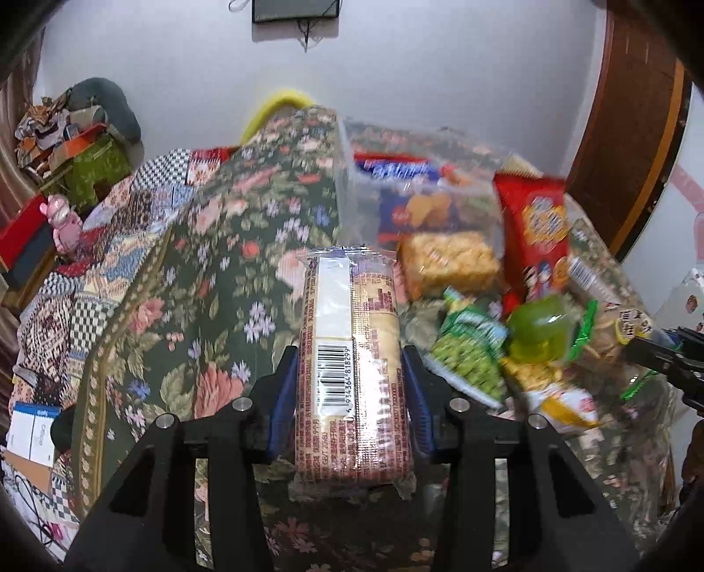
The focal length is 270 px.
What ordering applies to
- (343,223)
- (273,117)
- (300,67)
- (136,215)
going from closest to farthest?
(343,223)
(136,215)
(300,67)
(273,117)

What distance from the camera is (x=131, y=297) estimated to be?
0.258 meters

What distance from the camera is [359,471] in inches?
3.04

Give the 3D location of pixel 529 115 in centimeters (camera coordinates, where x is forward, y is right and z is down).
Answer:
(126.2, 119.7, -113.8)

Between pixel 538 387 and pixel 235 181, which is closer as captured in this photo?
pixel 538 387

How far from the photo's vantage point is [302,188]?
0.945 feet

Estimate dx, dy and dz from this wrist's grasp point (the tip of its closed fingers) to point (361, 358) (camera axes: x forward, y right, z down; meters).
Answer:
(-0.026, 0.004, -0.005)

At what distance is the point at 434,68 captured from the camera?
1.054 m

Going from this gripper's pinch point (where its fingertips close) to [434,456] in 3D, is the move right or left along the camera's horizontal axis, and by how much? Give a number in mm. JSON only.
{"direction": "right", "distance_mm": 23}

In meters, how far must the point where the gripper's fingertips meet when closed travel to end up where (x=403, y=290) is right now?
0.091

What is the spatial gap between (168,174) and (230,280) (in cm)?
74.0

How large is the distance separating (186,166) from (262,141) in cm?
42.8

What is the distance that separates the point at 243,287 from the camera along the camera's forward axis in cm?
19.5

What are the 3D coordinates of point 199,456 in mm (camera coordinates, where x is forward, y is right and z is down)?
(60, -47, 53)

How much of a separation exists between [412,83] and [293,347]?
152.9cm

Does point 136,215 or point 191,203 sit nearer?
point 191,203

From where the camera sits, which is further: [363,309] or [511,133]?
[511,133]

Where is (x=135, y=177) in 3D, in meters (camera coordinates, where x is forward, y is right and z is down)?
(0.649, -0.743, -0.365)

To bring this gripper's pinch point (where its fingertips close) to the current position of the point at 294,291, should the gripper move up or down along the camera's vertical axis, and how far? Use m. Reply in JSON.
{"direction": "up", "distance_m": 0.029}

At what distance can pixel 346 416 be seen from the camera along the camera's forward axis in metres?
0.090

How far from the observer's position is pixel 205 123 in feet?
3.571

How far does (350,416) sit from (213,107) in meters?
1.526

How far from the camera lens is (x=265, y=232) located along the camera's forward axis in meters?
0.237

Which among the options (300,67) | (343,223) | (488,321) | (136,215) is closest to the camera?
(488,321)

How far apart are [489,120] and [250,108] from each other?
4.605ft

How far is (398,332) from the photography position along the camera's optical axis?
0.116m
